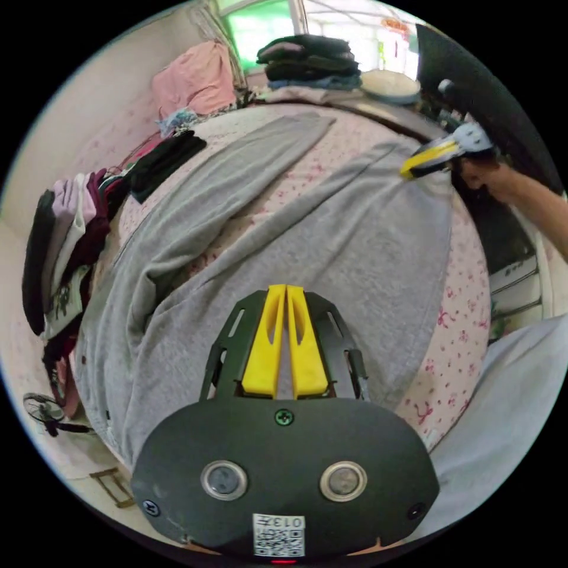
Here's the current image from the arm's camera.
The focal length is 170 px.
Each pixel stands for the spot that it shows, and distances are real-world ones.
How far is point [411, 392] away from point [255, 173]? 45.4 centimeters.
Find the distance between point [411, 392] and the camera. 14.9 centimeters.
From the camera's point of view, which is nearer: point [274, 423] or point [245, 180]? Point [274, 423].
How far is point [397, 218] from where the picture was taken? 21.9 centimeters.
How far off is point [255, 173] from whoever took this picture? 29.5 centimeters.
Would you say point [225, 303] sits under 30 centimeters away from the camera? Yes.
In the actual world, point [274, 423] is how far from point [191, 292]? 21.4 centimeters.
